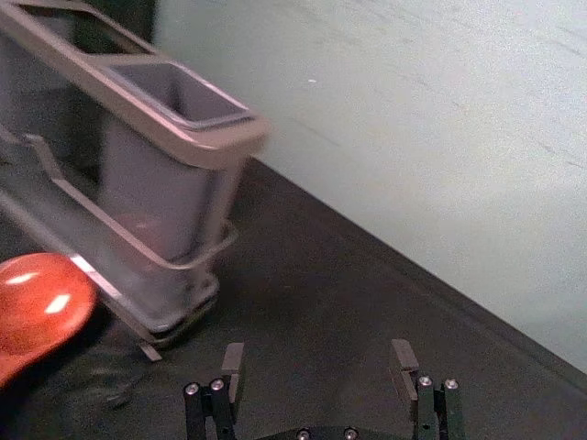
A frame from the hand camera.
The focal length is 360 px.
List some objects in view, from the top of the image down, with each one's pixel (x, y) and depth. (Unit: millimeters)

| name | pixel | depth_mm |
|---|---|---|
| gray plastic utensil holder | [125, 162] | 200 |
| orange spoon | [45, 299] | 222 |

